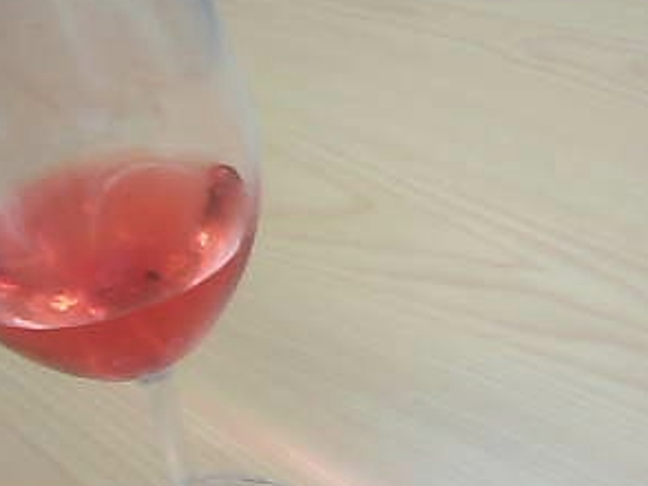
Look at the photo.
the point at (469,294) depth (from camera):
16.2 inches
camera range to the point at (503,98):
21.3 inches
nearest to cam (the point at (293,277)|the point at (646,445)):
The point at (646,445)
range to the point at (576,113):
20.4 inches
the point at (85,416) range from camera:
15.0 inches
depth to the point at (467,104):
21.3 inches
